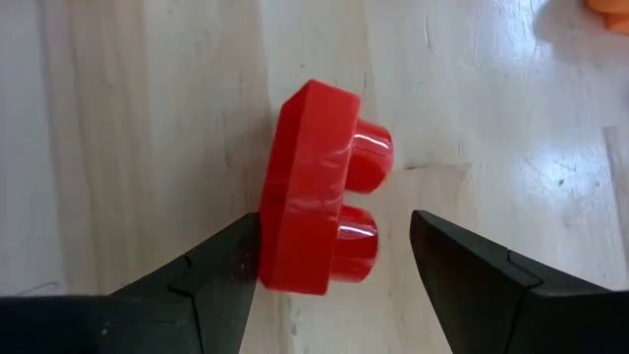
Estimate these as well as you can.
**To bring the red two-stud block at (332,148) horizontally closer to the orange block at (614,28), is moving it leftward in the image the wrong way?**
yes

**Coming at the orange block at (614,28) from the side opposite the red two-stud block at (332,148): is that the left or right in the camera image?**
right

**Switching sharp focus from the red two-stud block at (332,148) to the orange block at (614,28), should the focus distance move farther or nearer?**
farther

